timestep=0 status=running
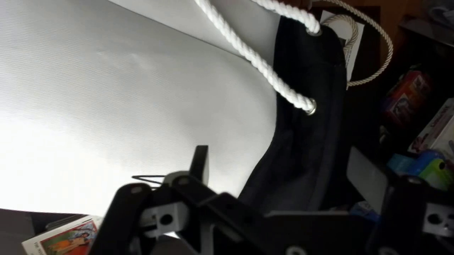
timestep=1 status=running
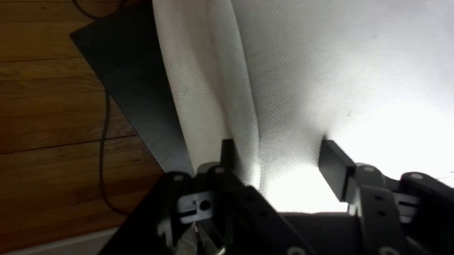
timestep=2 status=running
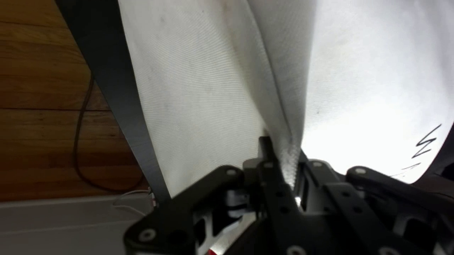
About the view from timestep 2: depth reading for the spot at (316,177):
117 mm.
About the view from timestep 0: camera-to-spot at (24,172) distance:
253 mm.
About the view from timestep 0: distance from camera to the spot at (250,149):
334 mm.
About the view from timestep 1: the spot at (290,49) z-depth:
142 mm.
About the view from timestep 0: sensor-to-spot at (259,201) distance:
353 mm.
